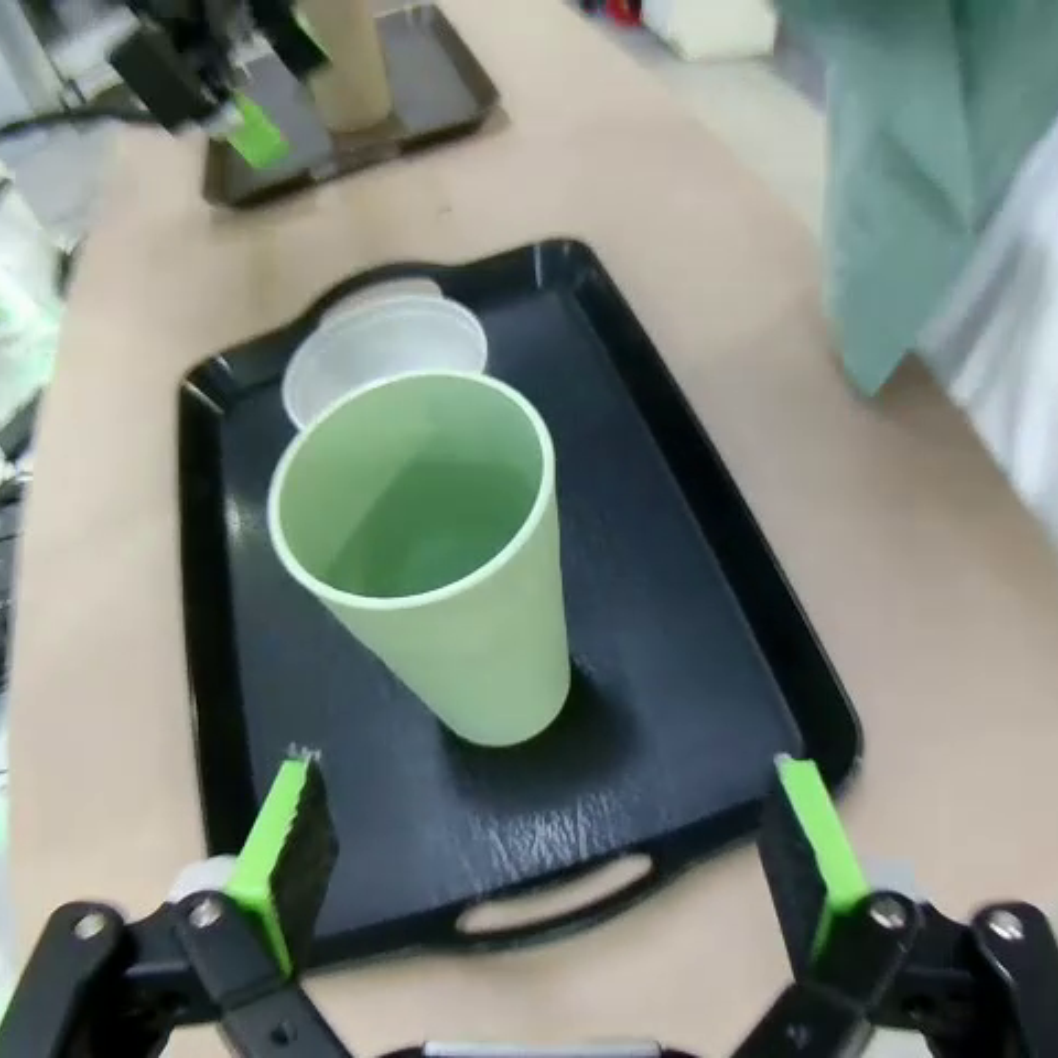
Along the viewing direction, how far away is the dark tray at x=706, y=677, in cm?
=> 36.0 centimetres
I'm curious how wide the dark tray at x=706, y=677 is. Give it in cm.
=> 29.2 centimetres
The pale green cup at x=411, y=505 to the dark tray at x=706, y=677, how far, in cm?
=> 15.9 centimetres
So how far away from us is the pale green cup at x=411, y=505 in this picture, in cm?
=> 29.7 centimetres
